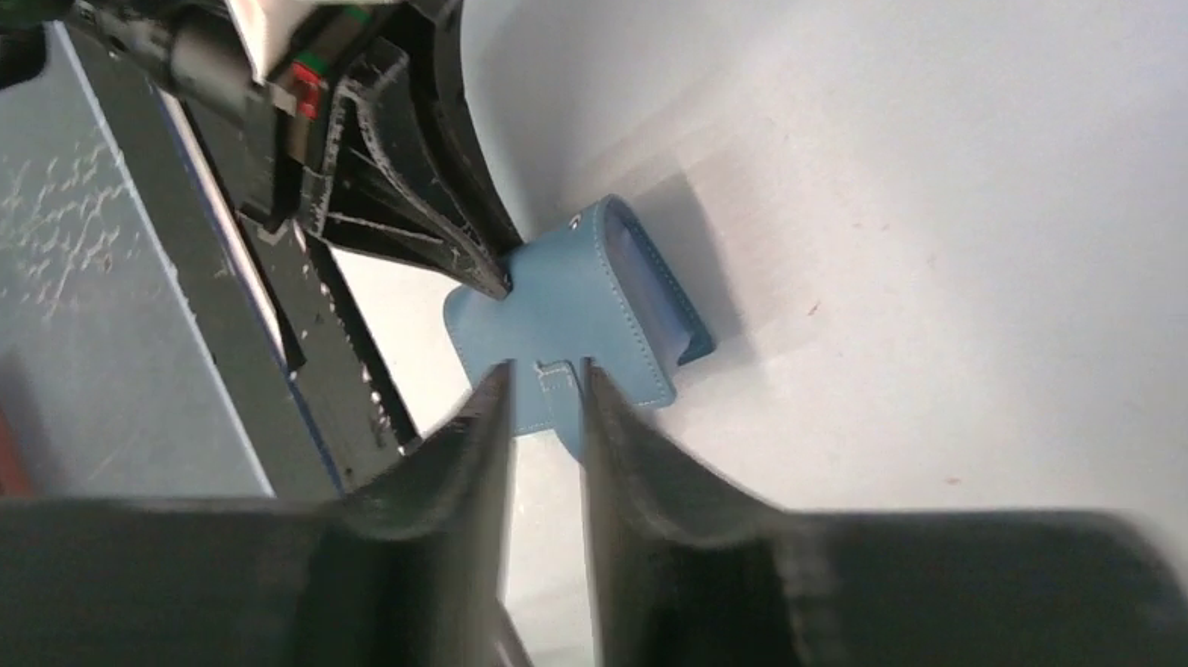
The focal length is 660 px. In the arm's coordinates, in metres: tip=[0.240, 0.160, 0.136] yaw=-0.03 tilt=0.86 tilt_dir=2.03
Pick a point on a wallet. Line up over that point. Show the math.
Wallet: pixel (598, 307)
Going straight down, the gripper lands at: (702, 302)
Error right in the picture ≈ -0.029 m
Error up in the picture ≈ 0.000 m
Picture right, in the arm's axes = (cos(yaw), sin(yaw)) = (cos(-0.03), sin(-0.03)) = (1.000, -0.030)
Picture up, in the arm's axes = (-sin(yaw), cos(yaw)) = (0.030, 1.000)
Move = error right × picture right + error up × picture up = -0.029 × (1.000, -0.030) + 0.000 × (0.030, 1.000) = (-0.029, 0.001) m
Target = tip + move = (0.240, 0.160) + (-0.029, 0.001) = (0.211, 0.161) m
Distance to move = √((-0.029)² + 0.001²) = 0.029 m
Lined up before the move (within 0.02 m)? 0.029 ≥ 0.02, so no
